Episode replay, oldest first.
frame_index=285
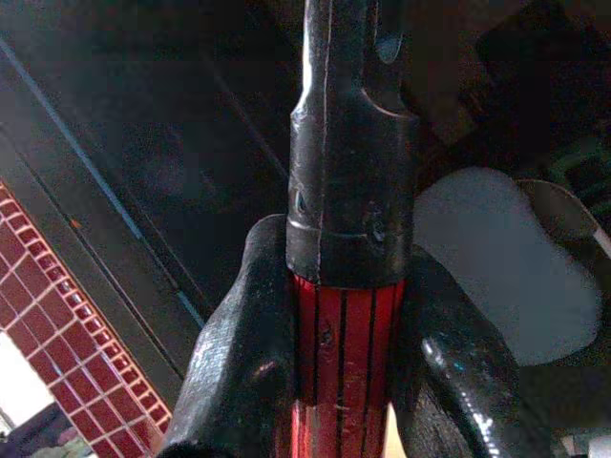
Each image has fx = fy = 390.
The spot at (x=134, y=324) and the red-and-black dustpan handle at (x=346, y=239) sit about 55 cm from each other.
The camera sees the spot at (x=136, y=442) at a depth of 51 cm.
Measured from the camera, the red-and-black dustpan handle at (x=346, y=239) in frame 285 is 6 cm away.
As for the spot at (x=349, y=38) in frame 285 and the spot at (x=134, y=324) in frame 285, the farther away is the spot at (x=134, y=324) in frame 285.
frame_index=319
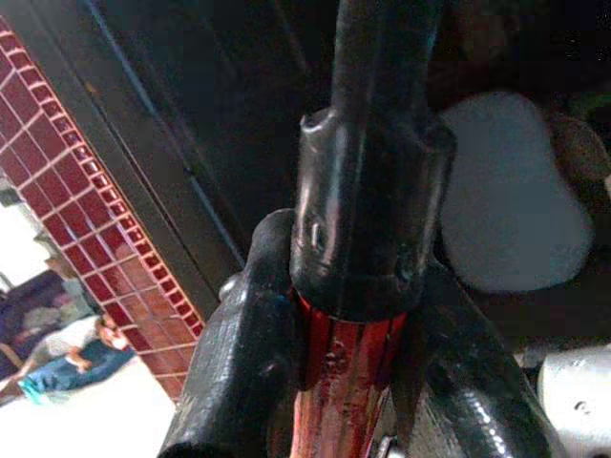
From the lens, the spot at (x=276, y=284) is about 7 cm away.
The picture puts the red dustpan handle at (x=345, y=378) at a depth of 7 cm.
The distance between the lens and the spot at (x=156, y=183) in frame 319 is 56 cm.
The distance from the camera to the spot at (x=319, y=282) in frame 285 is 6 cm.
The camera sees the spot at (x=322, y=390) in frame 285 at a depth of 7 cm.
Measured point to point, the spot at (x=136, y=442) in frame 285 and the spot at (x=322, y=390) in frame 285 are 56 cm apart.
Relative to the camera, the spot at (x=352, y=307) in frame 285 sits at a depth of 7 cm.
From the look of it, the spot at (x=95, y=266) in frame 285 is 54 cm from the camera.
